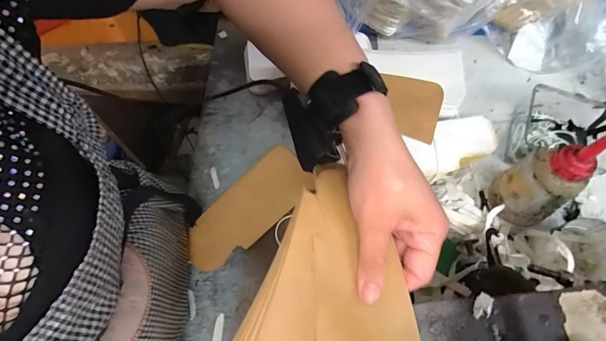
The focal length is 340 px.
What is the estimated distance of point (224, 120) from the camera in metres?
0.482

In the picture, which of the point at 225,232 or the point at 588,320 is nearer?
the point at 588,320

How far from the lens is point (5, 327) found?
6.32 inches

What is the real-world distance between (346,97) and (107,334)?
248mm

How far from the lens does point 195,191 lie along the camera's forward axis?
1.433 ft

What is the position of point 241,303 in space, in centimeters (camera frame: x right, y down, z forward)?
(-6.9, 14.8, 38.0)

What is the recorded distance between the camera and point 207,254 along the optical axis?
0.394 m

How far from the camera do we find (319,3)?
252 mm

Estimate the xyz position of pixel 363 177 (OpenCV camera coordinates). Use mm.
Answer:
(42, 5, 234)

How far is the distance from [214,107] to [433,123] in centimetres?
29.4

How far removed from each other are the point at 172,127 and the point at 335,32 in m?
0.900

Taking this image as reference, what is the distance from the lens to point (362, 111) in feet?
0.783

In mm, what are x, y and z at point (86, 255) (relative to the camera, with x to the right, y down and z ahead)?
(-117, 46, 184)

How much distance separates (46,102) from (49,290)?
0.330 ft

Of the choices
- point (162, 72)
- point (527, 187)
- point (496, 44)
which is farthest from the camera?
point (162, 72)

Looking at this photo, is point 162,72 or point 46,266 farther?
point 162,72

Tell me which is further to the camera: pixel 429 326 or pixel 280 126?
pixel 280 126

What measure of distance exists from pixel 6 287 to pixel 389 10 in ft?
1.607

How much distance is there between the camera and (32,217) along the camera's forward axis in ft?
0.561

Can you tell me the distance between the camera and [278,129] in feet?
1.518

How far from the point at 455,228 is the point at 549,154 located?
12.5cm

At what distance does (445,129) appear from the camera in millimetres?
402

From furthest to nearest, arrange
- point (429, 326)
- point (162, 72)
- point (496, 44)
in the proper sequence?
point (162, 72) → point (496, 44) → point (429, 326)
